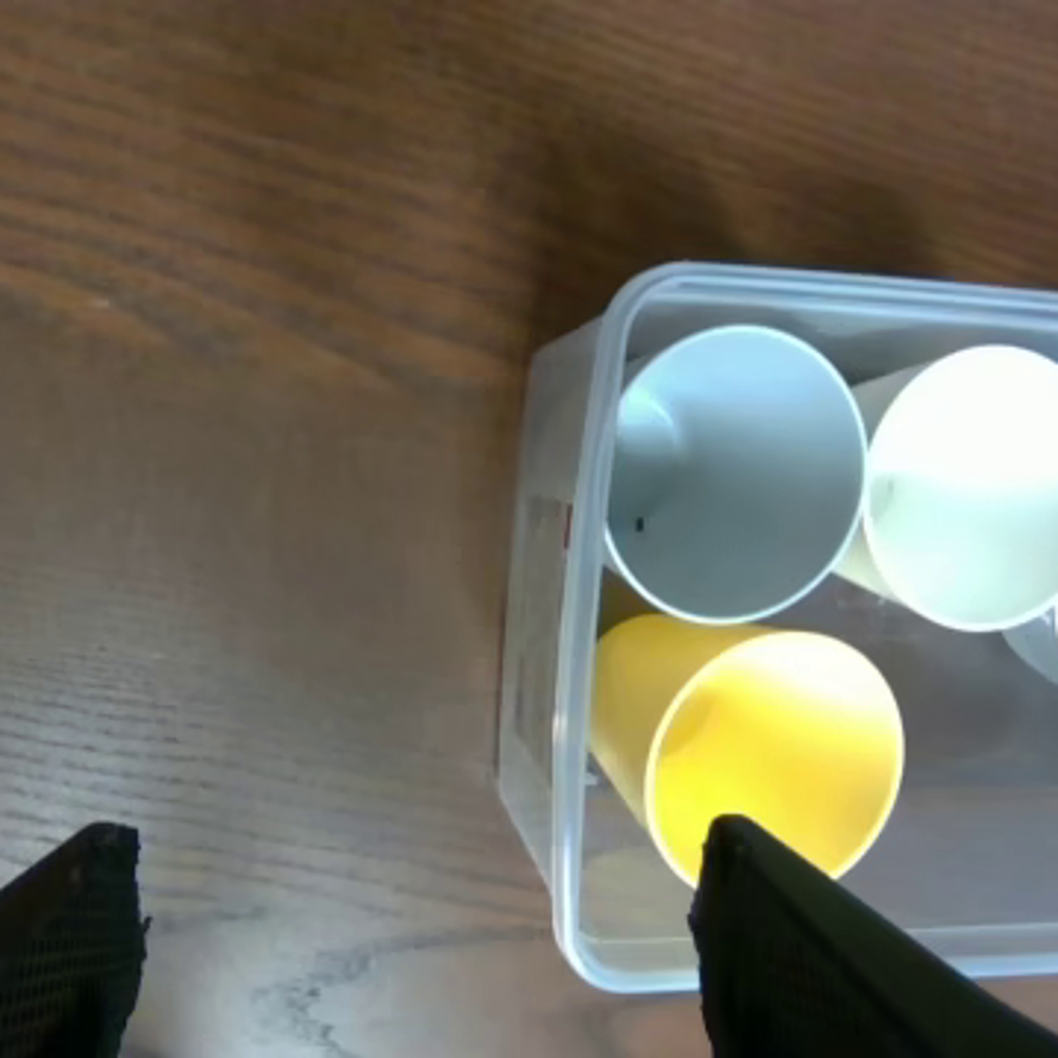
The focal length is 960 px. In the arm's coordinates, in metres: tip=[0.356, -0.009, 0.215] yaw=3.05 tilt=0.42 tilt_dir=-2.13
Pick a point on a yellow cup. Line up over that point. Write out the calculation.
Yellow cup: at (747, 715)
Spot straight below the gripper: (261, 575)
Gap right in the image ≈ 0.150 m
Gap up in the image ≈ -0.040 m
Image right, in the arm's axes = (cos(yaw), sin(yaw)) = (cos(3.05), sin(3.05)) = (-0.996, 0.091)
Image up, in the arm's axes = (-sin(yaw), cos(yaw)) = (-0.091, -0.996)
Move = gap right * image right + gap up * image up = 0.150 * (-0.996, 0.091) + (-0.040) * (-0.091, -0.996) = (-0.146, 0.053) m
New position = tip + move = (0.356, -0.009) + (-0.146, 0.053) = (0.210, 0.044) m
Distance to move = sqrt((-0.146)^2 + 0.053^2) = 0.155 m
Lined up already (within 0.02 m)? 0.155 >= 0.02, so no
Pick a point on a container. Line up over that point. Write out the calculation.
Container: at (1047, 868)
Spot straight below the gripper: (261, 575)
Gap right in the image ≈ 0.293 m
Gap up in the image ≈ -0.113 m
Image right, in the arm's axes = (cos(yaw), sin(yaw)) = (cos(3.05), sin(3.05)) = (-0.996, 0.091)
Image up, in the arm's axes = (-sin(yaw), cos(yaw)) = (-0.091, -0.996)
Move = gap right * image right + gap up * image up = 0.293 * (-0.996, 0.091) + (-0.113) * (-0.091, -0.996) = (-0.282, 0.139) m
New position = tip + move = (0.356, -0.009) + (-0.282, 0.139) = (0.074, 0.130) m
Distance to move = sqrt((-0.282)^2 + 0.139^2) = 0.314 m
Lined up already (within 0.02 m)? 0.314 >= 0.02, so no
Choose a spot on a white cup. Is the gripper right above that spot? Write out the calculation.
White cup: at (739, 451)
Spot straight below the gripper: (261, 575)
Gap right in the image ≈ 0.144 m
Gap up in the image ≈ 0.043 m
Image right, in the arm's axes = (cos(yaw), sin(yaw)) = (cos(3.05), sin(3.05)) = (-0.996, 0.091)
Image up, in the arm's axes = (-sin(yaw), cos(yaw)) = (-0.091, -0.996)
Move = gap right * image right + gap up * image up = 0.144 * (-0.996, 0.091) + 0.043 * (-0.091, -0.996) = (-0.147, -0.030) m
New position = tip + move = (0.356, -0.009) + (-0.147, -0.030) = (0.209, -0.039) m
Distance to move = sqrt((-0.147)^2 + (-0.030)^2) = 0.150 m
Lined up (within 0.02 m)? 0.150 >= 0.02, so no
